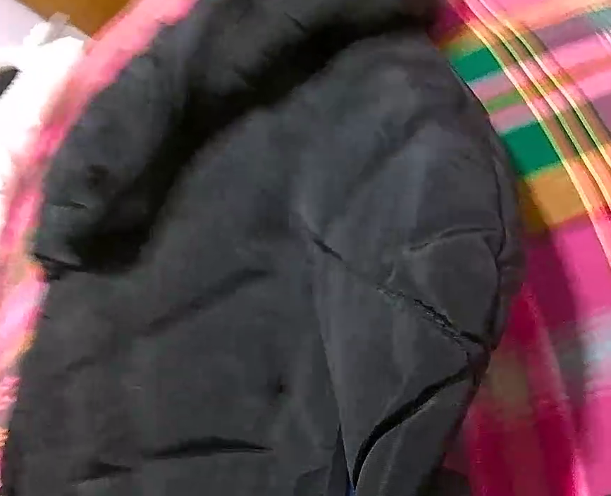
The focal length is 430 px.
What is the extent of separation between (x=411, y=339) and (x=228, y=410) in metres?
0.122

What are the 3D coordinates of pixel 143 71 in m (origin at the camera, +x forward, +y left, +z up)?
(0.280, 0.120, 0.131)

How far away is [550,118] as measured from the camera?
0.177m

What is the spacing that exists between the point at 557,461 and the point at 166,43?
13.24 inches

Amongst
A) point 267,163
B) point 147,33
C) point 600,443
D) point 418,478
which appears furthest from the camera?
point 147,33

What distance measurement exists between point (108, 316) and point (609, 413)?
0.302m

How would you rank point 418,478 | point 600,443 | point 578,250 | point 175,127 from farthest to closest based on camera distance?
point 175,127, point 578,250, point 600,443, point 418,478

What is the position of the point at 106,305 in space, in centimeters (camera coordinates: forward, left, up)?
(29.2, 14.7, -3.6)

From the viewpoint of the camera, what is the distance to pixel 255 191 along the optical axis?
0.234 m

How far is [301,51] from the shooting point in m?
0.248

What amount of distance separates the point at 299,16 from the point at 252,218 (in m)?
0.127

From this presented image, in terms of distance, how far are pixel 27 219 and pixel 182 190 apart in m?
0.650

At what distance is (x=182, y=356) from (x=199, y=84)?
17.3cm

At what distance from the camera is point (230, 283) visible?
222 mm

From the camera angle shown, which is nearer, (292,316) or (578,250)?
(578,250)

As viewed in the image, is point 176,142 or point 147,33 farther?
point 147,33

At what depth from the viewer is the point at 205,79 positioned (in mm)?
266

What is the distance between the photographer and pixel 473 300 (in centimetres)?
10.1

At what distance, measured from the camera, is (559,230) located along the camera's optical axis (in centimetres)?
15.6

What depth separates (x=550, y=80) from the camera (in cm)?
18.5

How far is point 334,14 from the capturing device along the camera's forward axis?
0.231 metres

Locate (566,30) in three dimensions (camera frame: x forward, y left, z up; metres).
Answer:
(0.191, -0.139, 0.133)

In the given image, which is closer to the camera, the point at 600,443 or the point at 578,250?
the point at 600,443
